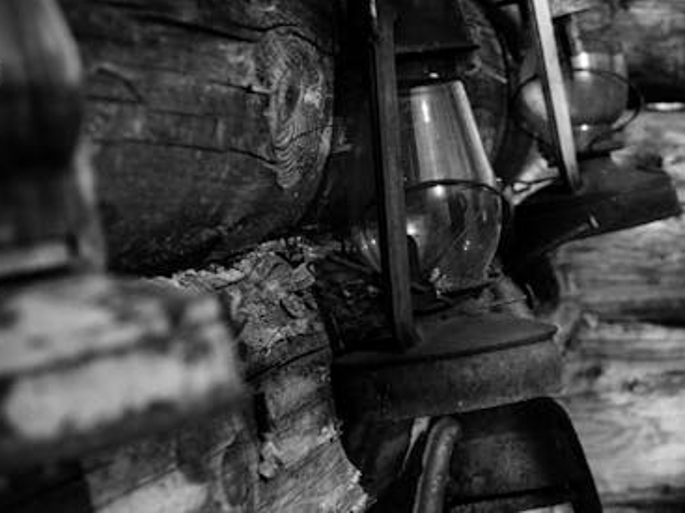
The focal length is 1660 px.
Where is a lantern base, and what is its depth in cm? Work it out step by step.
Position in the image: (452, 370)
Edge pixels: (336, 390), (557, 349)
Size in the image = √((557 - 336)² + (390 - 349)²) = 225 px
True size ≈ 15.1 cm
Distance from the camera = focal length · true size / size in the image = 1660 · 15.1 / 225 = 111.4 cm
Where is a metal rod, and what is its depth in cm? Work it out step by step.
Position in the image: (392, 181)
Edge pixels: (381, 6), (404, 349)
Size in the image = √((404 - 381)² + (349 - 6)²) = 344 px
True size ≈ 22.8 cm
Distance from the camera = focal length · true size / size in the image = 1660 · 22.8 / 344 = 110.0 cm
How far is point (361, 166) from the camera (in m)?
1.191
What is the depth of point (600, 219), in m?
1.375
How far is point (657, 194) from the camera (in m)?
1.405
